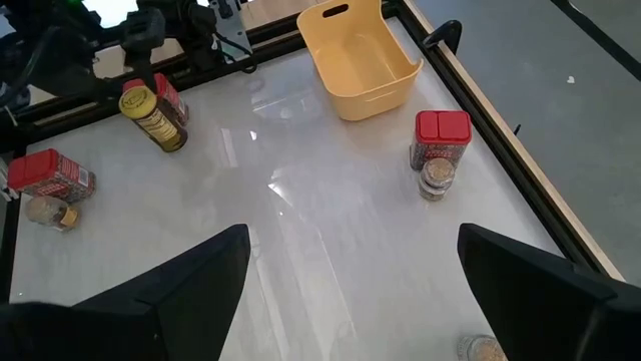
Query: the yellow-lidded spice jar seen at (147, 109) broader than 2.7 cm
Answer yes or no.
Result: Yes
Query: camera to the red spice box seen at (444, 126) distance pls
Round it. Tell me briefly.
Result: About 40 cm.
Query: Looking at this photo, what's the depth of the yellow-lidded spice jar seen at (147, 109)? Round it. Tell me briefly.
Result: It's about 45 cm away.
